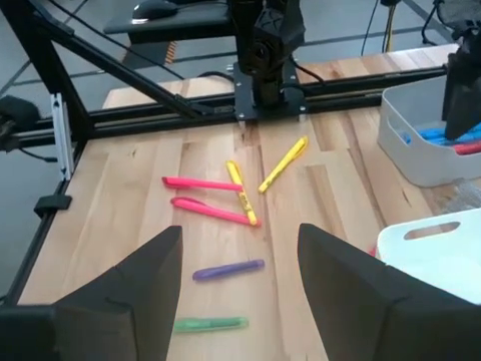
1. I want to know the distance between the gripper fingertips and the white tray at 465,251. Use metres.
Approx. 0.365 metres
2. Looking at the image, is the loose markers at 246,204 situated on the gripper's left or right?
Right
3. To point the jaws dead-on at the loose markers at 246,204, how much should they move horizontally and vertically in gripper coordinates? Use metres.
Right by 0.037 metres, down by 0.132 metres
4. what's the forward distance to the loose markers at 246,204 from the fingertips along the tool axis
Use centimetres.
Approx. 32.1 centimetres
